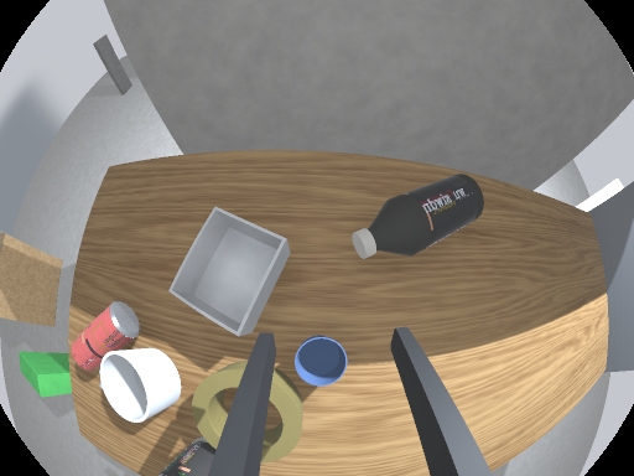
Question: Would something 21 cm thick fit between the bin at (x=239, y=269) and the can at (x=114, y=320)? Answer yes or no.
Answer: no

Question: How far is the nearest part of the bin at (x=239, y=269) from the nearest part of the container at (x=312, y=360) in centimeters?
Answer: 5 cm

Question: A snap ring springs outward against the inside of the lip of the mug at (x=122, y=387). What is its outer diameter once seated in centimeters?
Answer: 8 cm

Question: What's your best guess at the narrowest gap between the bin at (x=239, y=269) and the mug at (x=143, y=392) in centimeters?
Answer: 9 cm

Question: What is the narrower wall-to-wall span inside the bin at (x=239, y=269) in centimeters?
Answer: 8 cm

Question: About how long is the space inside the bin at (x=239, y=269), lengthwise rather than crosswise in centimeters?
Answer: 10 cm

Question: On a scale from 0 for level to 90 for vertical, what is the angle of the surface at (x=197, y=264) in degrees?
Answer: 90 deg

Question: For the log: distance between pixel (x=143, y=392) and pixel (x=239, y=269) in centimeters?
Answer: 23 cm

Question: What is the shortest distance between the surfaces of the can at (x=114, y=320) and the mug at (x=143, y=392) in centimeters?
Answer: 1 cm

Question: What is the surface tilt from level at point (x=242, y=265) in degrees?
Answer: 0 deg

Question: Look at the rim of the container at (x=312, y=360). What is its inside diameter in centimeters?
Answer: 5 cm

